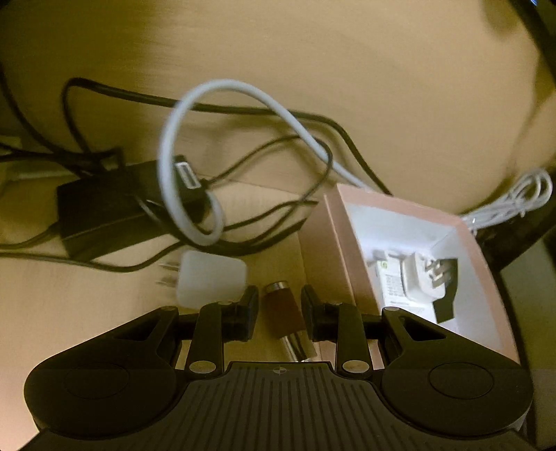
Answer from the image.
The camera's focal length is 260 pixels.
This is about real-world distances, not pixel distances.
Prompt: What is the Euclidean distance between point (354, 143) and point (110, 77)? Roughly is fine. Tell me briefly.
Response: 21cm or so.

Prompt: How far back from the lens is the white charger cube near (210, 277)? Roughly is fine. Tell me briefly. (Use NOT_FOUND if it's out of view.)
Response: Roughly 16cm from the viewpoint.

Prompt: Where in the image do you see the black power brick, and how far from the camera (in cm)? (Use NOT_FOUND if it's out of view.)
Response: (104, 215), 15cm

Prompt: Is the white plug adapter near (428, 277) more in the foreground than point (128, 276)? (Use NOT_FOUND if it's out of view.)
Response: no

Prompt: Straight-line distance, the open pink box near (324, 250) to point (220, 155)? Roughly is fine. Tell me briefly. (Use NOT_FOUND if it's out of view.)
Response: About 12cm.

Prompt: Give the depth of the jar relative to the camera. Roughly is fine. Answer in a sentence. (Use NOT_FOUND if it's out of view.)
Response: NOT_FOUND

